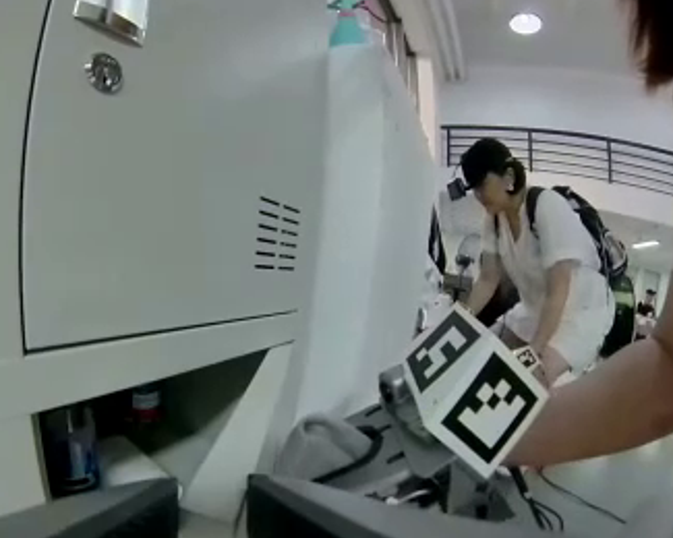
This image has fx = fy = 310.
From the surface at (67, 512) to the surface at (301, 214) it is 30.5 cm.
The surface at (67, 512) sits 3.8 cm from the camera.
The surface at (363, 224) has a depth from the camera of 38.3 cm.
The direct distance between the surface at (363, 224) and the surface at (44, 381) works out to 34.6 cm.
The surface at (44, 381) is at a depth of 9.3 cm.
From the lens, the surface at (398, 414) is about 22.4 cm away.
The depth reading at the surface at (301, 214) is 32.2 cm.
